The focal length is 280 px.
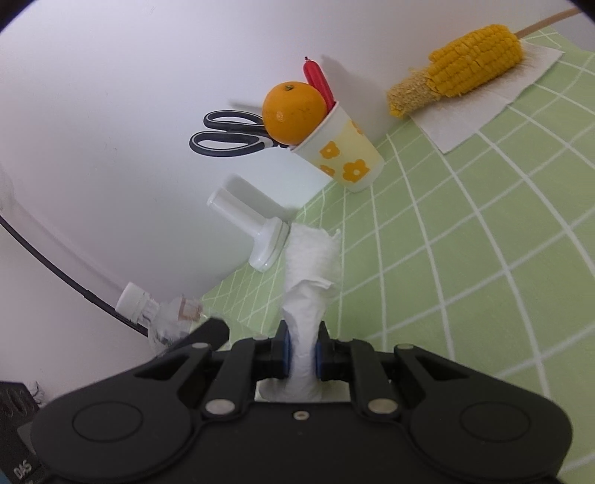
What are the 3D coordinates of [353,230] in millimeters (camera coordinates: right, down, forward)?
(45, -25, 244)

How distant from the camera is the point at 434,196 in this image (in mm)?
178

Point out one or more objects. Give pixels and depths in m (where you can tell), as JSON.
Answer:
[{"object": "bottle", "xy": [167, 324], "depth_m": 0.171}, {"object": "twisted white tissue", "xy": [311, 260], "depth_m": 0.130}, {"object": "black cable", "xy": [55, 270]}]

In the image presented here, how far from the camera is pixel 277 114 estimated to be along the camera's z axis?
0.22 meters

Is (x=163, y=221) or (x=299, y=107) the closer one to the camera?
(x=299, y=107)

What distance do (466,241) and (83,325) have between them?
85.4 centimetres

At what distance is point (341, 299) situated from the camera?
0.20 m

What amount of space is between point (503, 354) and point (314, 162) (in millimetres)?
231

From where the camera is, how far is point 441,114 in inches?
8.69

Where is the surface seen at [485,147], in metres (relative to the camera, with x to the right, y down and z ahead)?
(0.129, -0.078, 0.153)

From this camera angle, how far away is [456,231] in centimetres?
14.5

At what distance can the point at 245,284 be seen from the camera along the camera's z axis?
41.7 cm

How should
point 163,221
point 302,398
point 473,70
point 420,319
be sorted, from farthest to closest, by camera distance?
point 163,221
point 473,70
point 420,319
point 302,398

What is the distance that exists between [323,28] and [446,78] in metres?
0.14

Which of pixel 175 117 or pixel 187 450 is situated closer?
pixel 187 450

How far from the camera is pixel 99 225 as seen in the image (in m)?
0.48

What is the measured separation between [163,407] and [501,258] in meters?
0.14

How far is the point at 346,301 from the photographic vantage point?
0.20 meters
